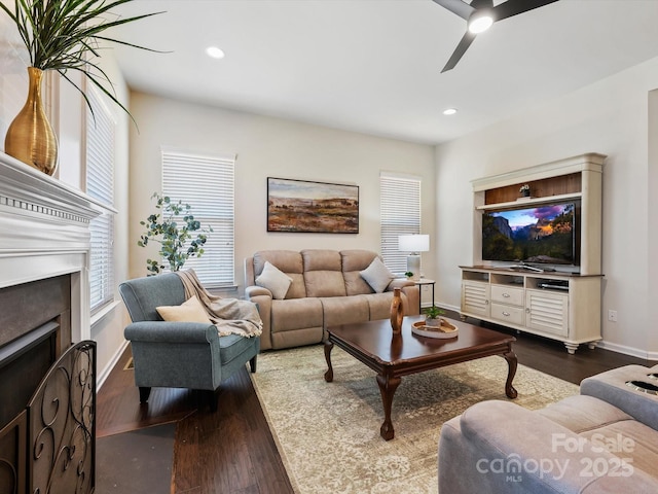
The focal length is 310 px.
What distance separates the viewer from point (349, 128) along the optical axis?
4766 mm

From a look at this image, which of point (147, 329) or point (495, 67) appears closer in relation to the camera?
point (147, 329)

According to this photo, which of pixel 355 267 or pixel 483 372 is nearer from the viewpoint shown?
pixel 483 372

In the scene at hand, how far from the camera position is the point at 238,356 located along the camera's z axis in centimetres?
229

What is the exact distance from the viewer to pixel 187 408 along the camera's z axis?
2.11 m

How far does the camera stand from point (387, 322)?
2.78 meters

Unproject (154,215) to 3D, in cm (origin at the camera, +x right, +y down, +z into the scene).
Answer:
(-197, -35, 346)

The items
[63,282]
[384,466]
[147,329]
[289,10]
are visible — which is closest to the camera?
[63,282]

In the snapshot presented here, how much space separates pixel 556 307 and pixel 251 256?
3.67 meters

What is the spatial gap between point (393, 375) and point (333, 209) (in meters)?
3.24

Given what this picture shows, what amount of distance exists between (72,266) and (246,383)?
1628mm

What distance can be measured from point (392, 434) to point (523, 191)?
3.69 m

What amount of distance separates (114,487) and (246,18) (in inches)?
124

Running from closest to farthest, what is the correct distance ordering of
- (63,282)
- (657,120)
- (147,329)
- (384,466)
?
(63,282)
(384,466)
(147,329)
(657,120)

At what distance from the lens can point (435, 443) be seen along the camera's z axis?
5.65ft

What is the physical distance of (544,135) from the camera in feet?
12.9

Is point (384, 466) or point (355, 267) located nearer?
point (384, 466)

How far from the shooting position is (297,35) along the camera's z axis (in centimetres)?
265

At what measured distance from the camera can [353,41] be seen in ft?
9.00

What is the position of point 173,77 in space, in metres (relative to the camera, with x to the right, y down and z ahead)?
(-1.70, -1.85, 3.34)

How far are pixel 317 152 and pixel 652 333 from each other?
14.5ft

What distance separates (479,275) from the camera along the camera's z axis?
4.57 metres

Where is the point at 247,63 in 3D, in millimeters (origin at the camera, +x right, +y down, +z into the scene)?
(-818, -1836, 3061)
